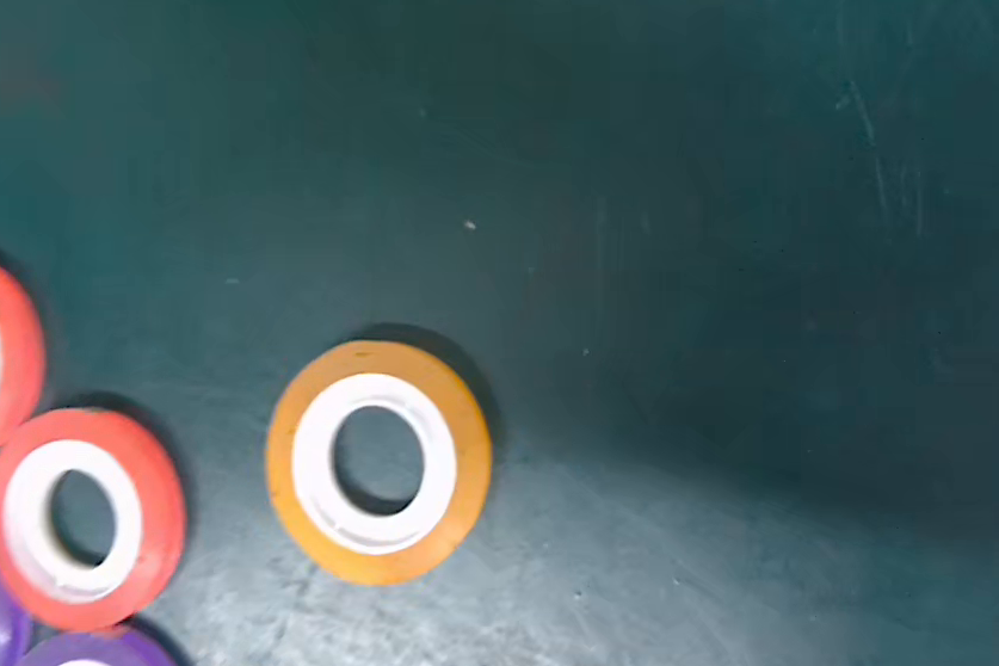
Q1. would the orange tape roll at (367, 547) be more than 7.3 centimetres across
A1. No

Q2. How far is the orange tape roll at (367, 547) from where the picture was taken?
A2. 19.4 centimetres

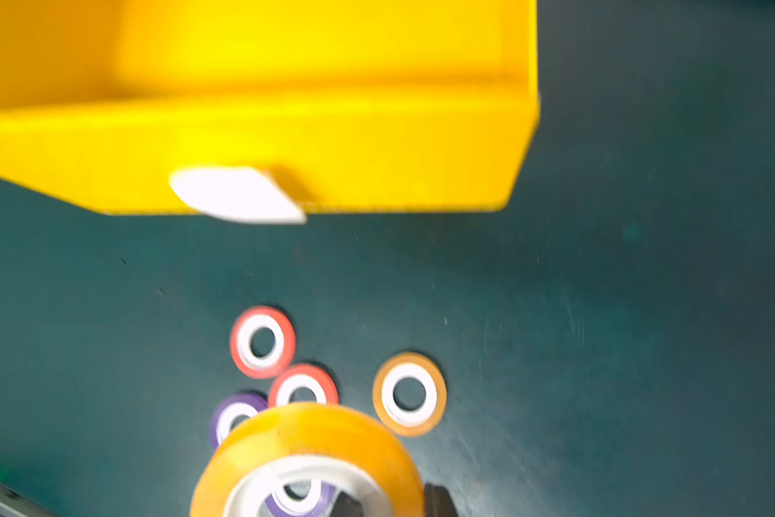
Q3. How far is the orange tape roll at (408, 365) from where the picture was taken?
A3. 29.8 centimetres

